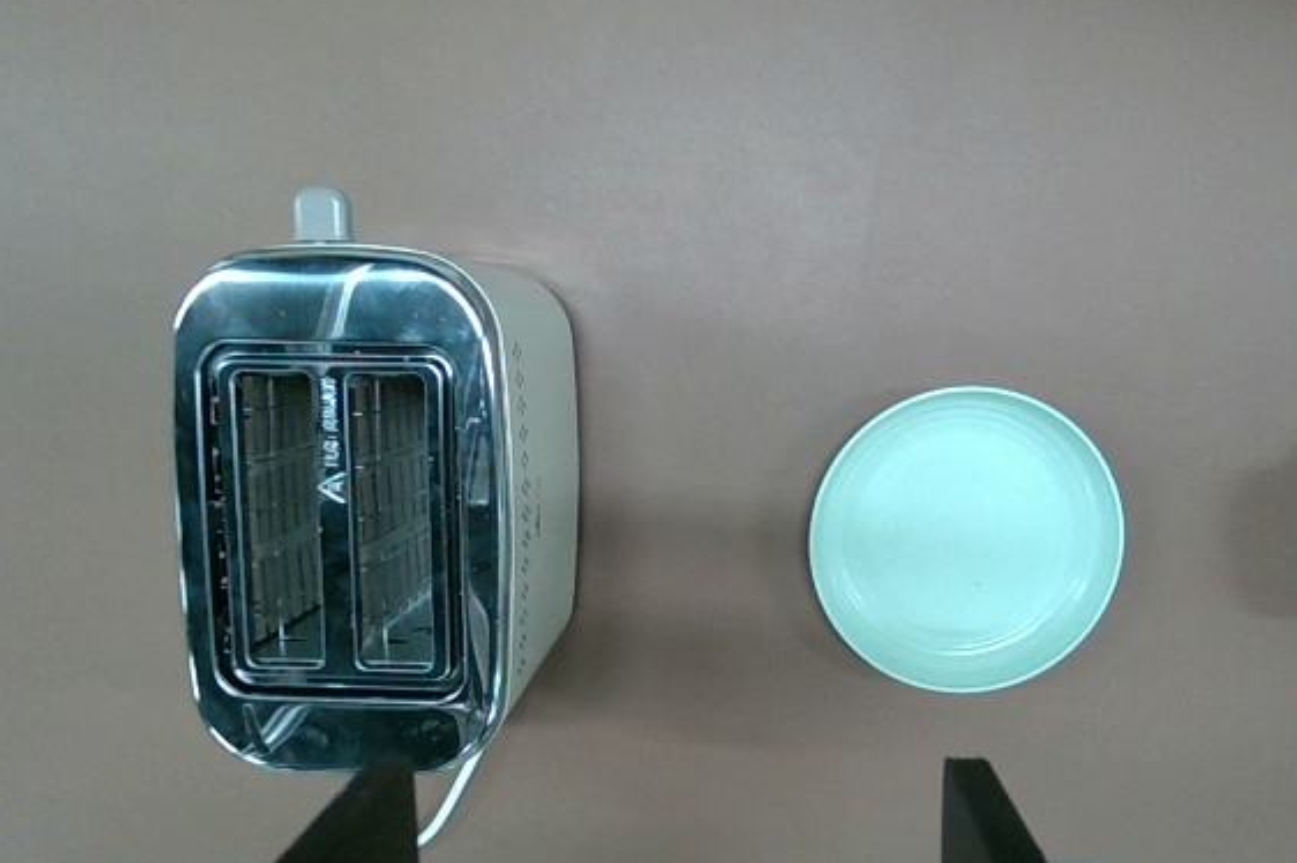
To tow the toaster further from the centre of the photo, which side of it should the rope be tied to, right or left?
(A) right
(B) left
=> (B)
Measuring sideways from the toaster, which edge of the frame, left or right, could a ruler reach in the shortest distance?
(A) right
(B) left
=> (B)
